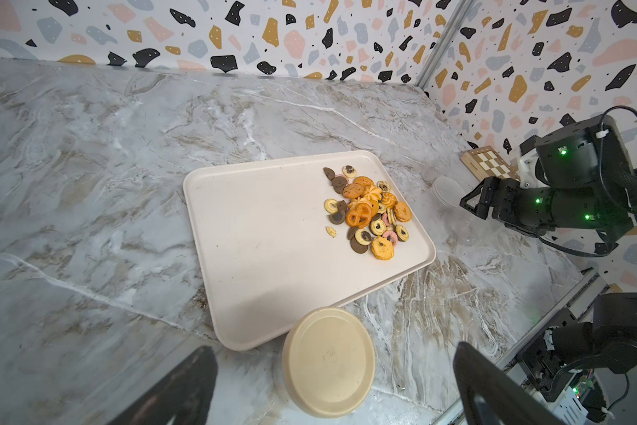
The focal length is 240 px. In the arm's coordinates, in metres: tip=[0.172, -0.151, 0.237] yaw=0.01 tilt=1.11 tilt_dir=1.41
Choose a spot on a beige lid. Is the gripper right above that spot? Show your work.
Beige lid: pixel (329, 355)
Spot straight below the gripper: (286, 378)
Error right in the image ~ 0.034 m
Error up in the image ~ 0.017 m
Image right, in the arm's axes = (cos(yaw), sin(yaw)) = (cos(0.01), sin(0.01)) = (1.000, 0.010)
Image up, in the arm's axes = (-sin(yaw), cos(yaw)) = (-0.010, 1.000)
Move = error right * image right + error up * image up = 0.034 * (1.000, 0.010) + 0.017 * (-0.010, 1.000) = (0.034, 0.017) m
Goal = tip + move = (0.172, -0.151) + (0.034, 0.017) = (0.206, -0.134) m
Distance to move = sqrt(0.034**2 + 0.017**2) = 0.038 m
Lined up (within 0.02 m)? 0.038 >= 0.02, so no
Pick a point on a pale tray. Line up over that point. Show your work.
Pale tray: pixel (277, 269)
Spot straight below the gripper: (286, 378)
Error right in the image ~ -0.013 m
Error up in the image ~ 0.130 m
Image right, in the arm's axes = (cos(yaw), sin(yaw)) = (cos(0.01), sin(0.01)) = (1.000, 0.010)
Image up, in the arm's axes = (-sin(yaw), cos(yaw)) = (-0.010, 1.000)
Move = error right * image right + error up * image up = -0.013 * (1.000, 0.010) + 0.130 * (-0.010, 1.000) = (-0.014, 0.130) m
Goal = tip + move = (0.172, -0.151) + (-0.014, 0.130) = (0.158, -0.021) m
Distance to move = sqrt((-0.014)**2 + 0.130**2) = 0.131 m
Lined up to begin with (within 0.02 m)? 0.131 >= 0.02, so no
